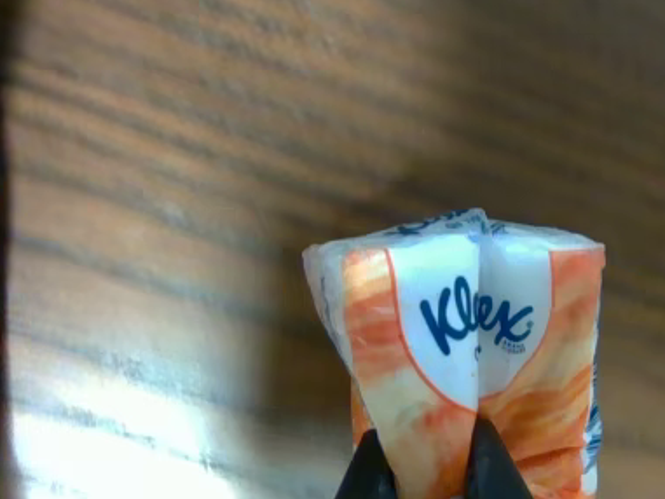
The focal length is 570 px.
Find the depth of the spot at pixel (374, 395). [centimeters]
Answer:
Around 7.3 centimeters.
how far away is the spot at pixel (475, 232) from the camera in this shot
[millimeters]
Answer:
Around 74 millimeters.
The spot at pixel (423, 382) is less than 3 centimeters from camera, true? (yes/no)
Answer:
No.
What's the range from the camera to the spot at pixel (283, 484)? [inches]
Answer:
Around 4.4 inches.
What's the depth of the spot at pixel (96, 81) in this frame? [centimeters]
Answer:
Around 10.8 centimeters.
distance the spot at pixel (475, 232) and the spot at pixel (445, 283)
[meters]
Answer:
Around 0.009 meters.
